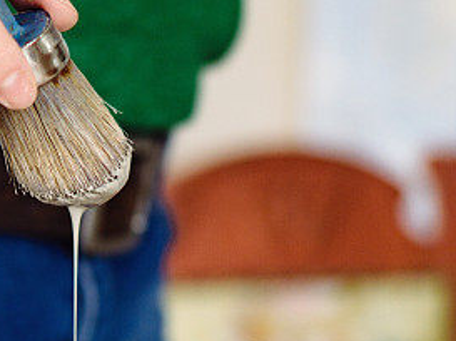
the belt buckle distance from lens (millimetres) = 896
